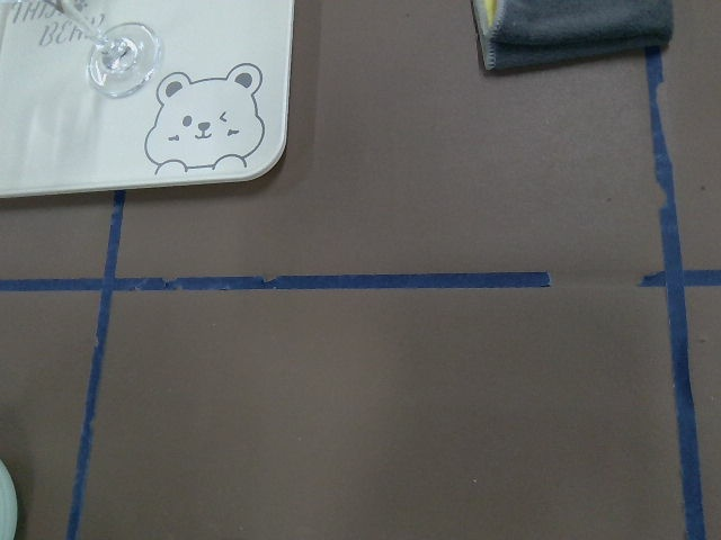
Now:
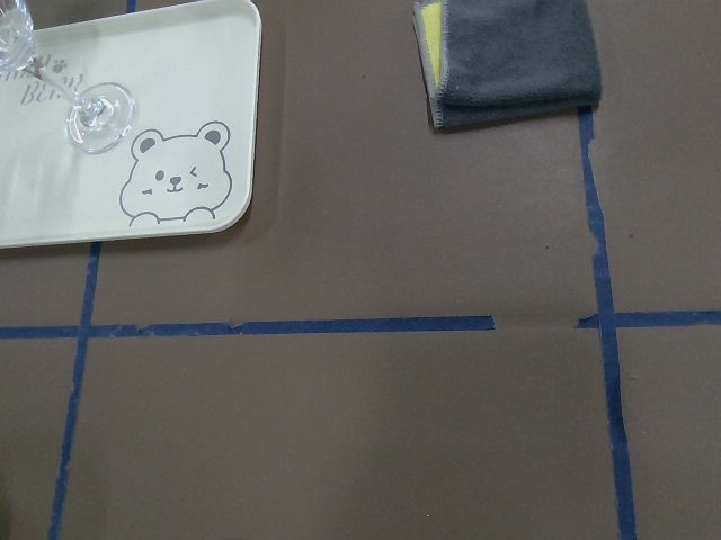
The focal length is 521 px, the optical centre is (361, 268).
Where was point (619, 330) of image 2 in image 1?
[687, 288]
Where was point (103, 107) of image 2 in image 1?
[126, 48]
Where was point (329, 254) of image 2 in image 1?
[369, 205]
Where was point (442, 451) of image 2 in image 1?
[490, 414]
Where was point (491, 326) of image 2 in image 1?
[546, 283]
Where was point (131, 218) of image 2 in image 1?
[157, 166]
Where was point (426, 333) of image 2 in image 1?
[474, 290]
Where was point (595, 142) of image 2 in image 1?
[664, 86]
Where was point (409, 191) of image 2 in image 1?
[457, 138]
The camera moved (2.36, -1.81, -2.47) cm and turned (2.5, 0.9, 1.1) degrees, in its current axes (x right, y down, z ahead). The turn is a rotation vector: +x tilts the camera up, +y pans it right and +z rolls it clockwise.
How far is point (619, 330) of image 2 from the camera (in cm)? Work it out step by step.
In image 1: (687, 288)
Lens distortion: small
With the camera's turn undone = (687, 288) rotated by (-2.5, -0.9, -1.1) degrees = (677, 304)
Disparity in x = 677 - 619 = 58 px
Pixels from centre = 677 - 361 = 316 px
Depth = (focal length × move right - pixels from centre × move ahead) / disparity = (521 × 2.36 - 316 × (-2.47)) / 58 = (1229.56 - (-780.52)) / 58 = 2010.08 / 58 = 34.7 cm
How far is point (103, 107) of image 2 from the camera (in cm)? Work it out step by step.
In image 1: (126, 48)
Lens distortion: small
With the camera's turn undone = (126, 48) rotated by (-2.5, -0.9, -1.1) degrees = (116, 77)
Disparity in y = 77 - 107 = -30 px
Pixels from centre = 77 - 268 = -191 px
Depth = (focal length × move down - pixels from centre × move ahead) / disparity = (521 × (-1.81) - (-191) × (-2.47)) / (-30) = (-943.01 - 471.77) / (-30) = -1414.78 / (-30) = 47.2 cm
